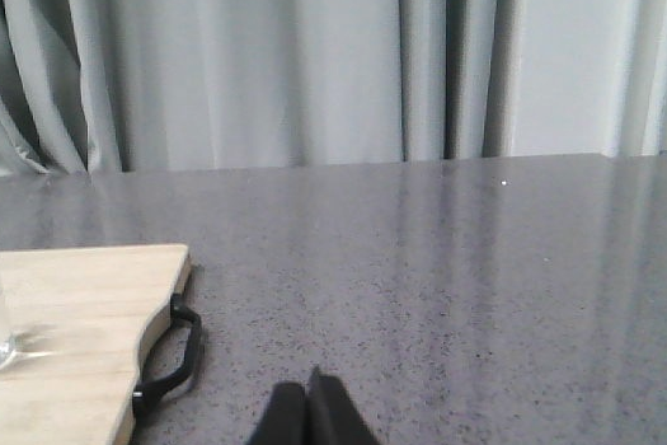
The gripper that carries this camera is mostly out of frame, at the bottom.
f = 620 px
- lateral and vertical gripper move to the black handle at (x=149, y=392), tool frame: left by 7 centimeters; down by 9 centimeters
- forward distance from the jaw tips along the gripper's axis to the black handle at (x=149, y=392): 15 centimeters
